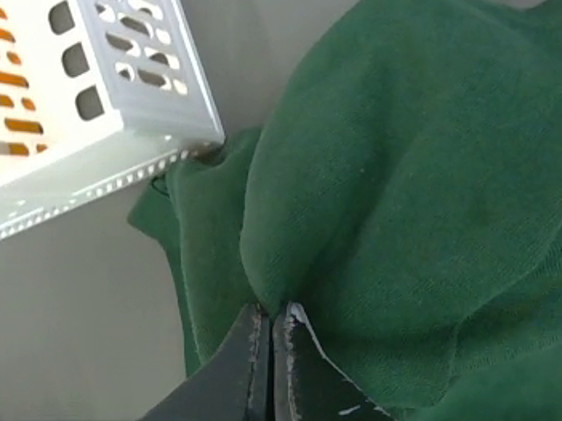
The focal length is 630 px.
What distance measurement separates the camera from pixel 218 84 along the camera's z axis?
30.1cm

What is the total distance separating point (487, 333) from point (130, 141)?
14.6 centimetres

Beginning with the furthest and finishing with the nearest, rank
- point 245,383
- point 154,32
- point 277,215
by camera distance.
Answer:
point 154,32 → point 277,215 → point 245,383

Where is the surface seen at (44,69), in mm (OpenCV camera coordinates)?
(-123, -73, 325)

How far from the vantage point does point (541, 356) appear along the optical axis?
24.4 centimetres

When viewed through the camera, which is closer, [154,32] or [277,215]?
[277,215]

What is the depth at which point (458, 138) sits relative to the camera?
0.17m

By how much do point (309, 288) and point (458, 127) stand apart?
0.06 m

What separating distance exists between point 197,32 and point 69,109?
0.263 ft

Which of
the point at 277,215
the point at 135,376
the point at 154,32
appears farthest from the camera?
the point at 135,376

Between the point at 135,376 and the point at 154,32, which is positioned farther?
the point at 135,376

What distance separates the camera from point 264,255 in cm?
15.2

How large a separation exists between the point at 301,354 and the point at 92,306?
0.819 ft

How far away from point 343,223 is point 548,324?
8.0cm

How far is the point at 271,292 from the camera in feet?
0.48

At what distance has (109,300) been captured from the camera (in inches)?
12.89

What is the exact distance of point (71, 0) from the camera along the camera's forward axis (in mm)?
222

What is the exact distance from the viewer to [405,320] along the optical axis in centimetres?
16.0

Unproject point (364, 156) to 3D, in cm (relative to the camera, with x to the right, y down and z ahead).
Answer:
(2.2, -1.4, 16.8)

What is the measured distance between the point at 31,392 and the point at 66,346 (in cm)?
3.9

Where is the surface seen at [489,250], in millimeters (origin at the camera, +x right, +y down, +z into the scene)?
(55, 11, 167)

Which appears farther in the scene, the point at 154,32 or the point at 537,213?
the point at 154,32

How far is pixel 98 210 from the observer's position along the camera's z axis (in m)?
0.33
